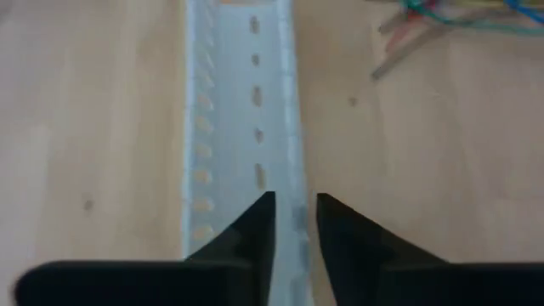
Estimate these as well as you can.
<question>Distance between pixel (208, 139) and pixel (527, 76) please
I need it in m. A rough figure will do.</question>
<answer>About 0.18 meters.</answer>
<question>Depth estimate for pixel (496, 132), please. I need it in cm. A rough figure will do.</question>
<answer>About 15 centimeters.</answer>
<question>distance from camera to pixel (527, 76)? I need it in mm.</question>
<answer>About 152 millimeters.</answer>
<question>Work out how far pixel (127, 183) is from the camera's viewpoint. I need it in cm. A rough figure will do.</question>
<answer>About 17 centimeters.</answer>
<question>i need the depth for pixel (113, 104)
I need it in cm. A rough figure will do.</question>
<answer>About 18 centimeters.</answer>
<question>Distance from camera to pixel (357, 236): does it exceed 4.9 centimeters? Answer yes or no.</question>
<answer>Yes.</answer>
